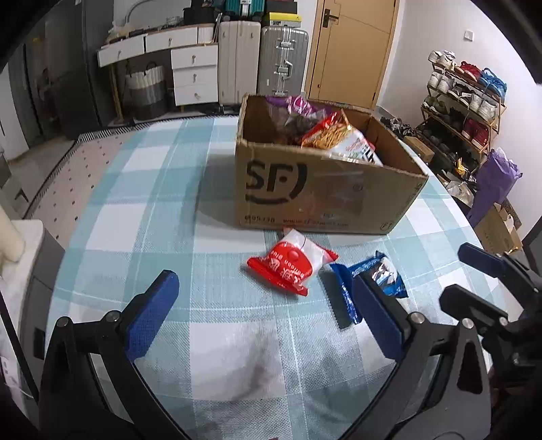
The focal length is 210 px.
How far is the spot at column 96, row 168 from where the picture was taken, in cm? roughly 97.7 centimetres
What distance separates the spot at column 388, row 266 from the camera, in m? roughly 0.181 metres
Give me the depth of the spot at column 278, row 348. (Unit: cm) roughly 15.4 centimetres
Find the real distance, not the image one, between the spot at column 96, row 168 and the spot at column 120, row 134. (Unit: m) roughly 0.442 metres
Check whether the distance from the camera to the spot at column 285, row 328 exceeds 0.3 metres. no
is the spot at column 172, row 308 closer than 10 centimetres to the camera no
